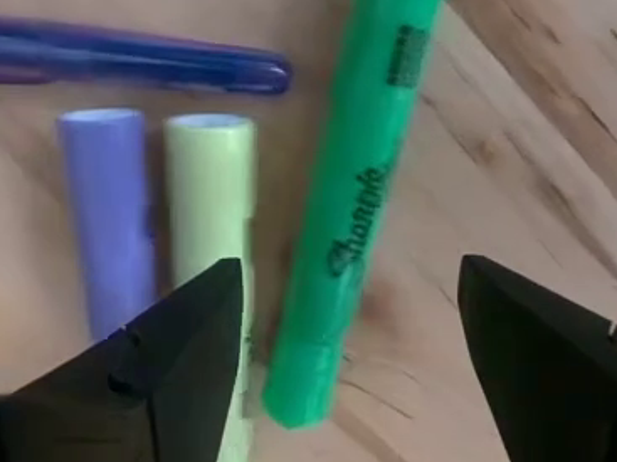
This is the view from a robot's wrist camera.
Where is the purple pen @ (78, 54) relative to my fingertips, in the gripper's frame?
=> Measured from the fingertips in the gripper's own frame, the purple pen @ (78, 54) lies 2.3 inches to the left, 1.6 inches up and 0.9 inches forward.
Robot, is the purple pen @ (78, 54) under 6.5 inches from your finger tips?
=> Yes
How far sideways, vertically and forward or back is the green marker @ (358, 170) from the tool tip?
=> The fingertips need to go 0.0 inches to the right, 0.7 inches up and 0.5 inches forward.
